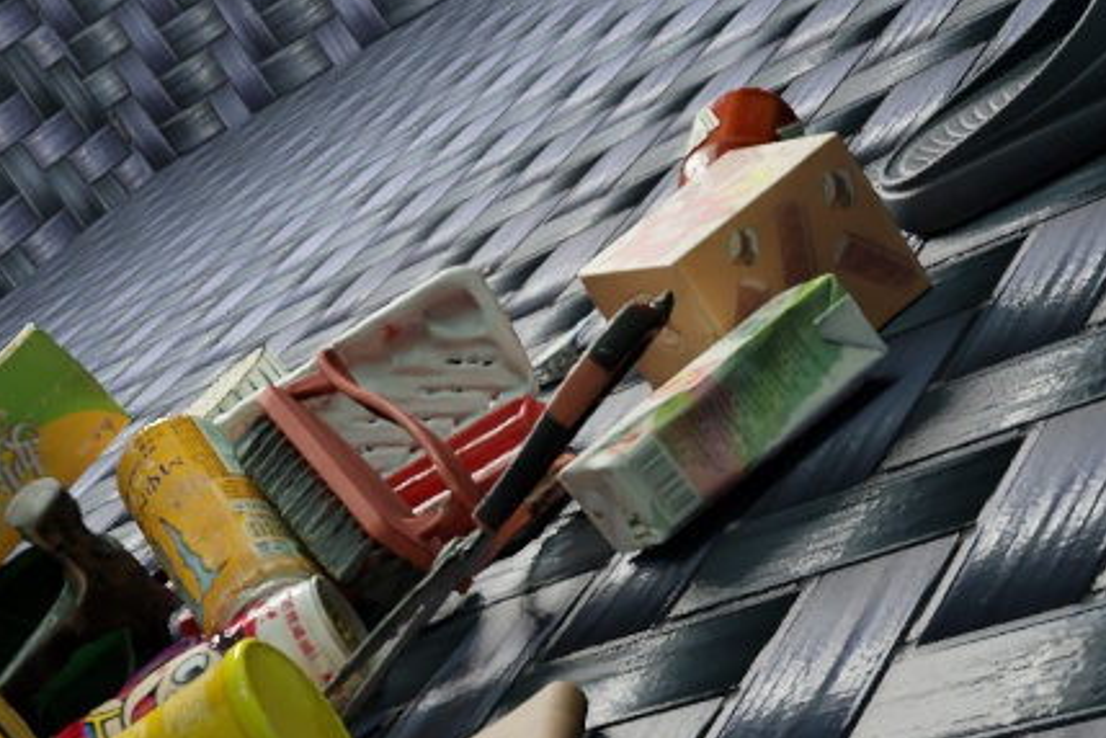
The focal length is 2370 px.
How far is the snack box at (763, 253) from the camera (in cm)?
98.6
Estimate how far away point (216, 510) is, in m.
1.014
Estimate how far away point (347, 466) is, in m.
1.074
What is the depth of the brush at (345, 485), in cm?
101.7
